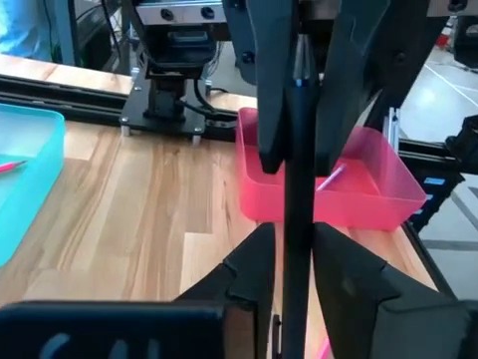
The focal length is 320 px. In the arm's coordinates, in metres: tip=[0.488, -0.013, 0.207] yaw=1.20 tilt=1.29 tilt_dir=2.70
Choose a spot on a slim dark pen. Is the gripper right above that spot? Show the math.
Slim dark pen: at (295, 171)
Where the gripper would land: (298, 238)
Error right in the picture ≈ -0.007 m
Error up in the picture ≈ 0.005 m
Picture right, in the arm's axes = (cos(yaw), sin(yaw)) = (cos(1.20), sin(1.20)) = (0.362, 0.932)
Picture up, in the arm's axes = (-sin(yaw), cos(yaw)) = (-0.932, 0.362)
Move = error right × picture right + error up × picture up = -0.007 × (0.362, 0.932) + 0.005 × (-0.932, 0.362) = (-0.007, -0.005) m
Target = tip + move = (0.488, -0.013) + (-0.007, -0.005) = (0.481, -0.018) m
Length of the move = √((-0.007)² + (-0.005)²) = 0.009 m
Lined up (within 0.02 m)? 0.009 < 0.02, so yes
